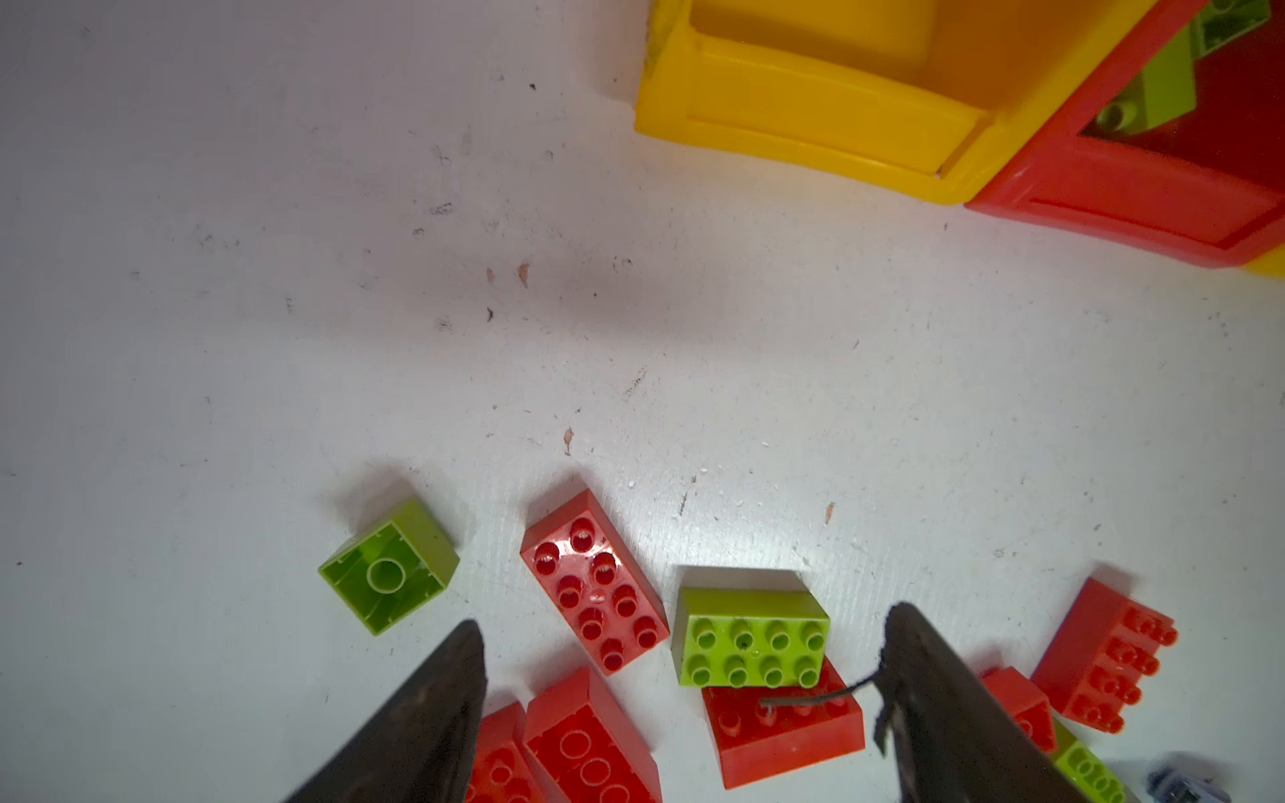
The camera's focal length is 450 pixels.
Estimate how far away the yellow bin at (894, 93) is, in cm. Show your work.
Actual span ≈ 12.2 cm
Edges: (638, 101), (1063, 101)
Span in the image = 1063 − 638 = 425 px
Depth = focal length × actual span ÷ span in the image = 450 × 12.2 ÷ 425 = 12.9 cm
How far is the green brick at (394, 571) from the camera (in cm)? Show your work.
Actual span ≈ 3.2 cm
Edges: (367, 531), (419, 606)
Span in the image = √((419 − 367)² + (606 − 531)²) = 91 px
Depth = focal length × actual span ÷ span in the image = 450 × 3.2 ÷ 91 = 15.8 cm
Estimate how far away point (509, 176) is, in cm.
16.6
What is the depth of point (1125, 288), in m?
0.207
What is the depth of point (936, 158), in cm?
14.7
